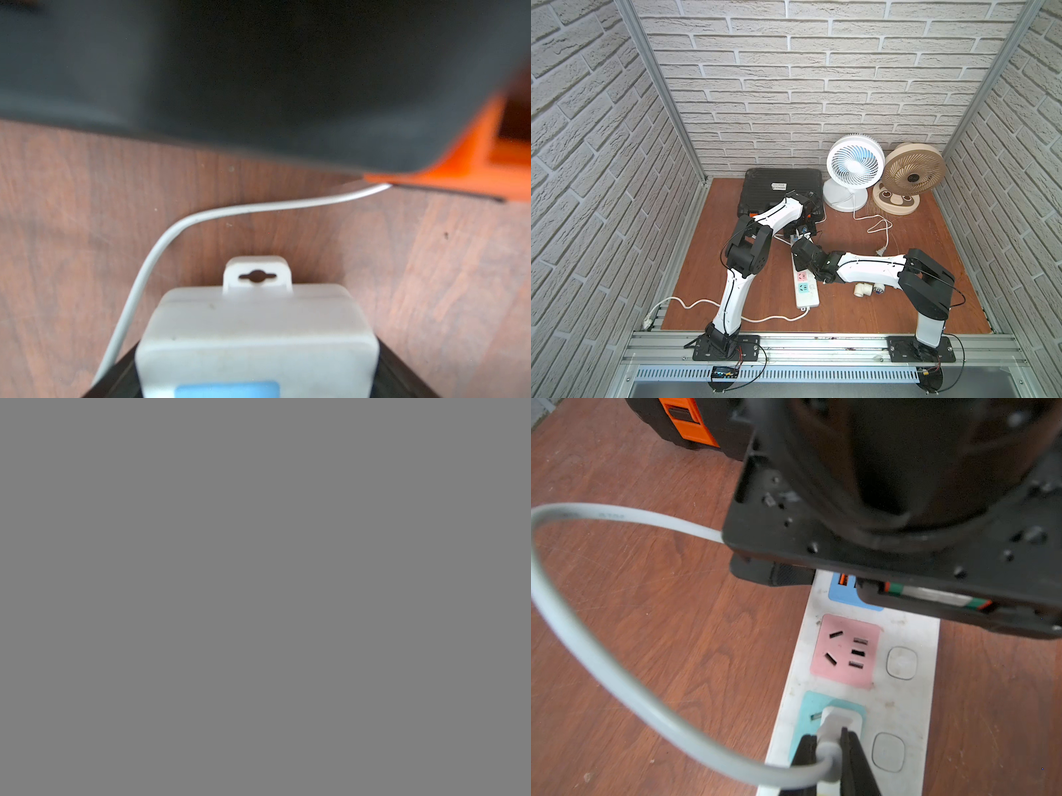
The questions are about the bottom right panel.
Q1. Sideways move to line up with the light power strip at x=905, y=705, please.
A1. Right 3.7cm

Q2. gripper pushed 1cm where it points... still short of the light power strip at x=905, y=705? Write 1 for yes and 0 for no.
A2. 1

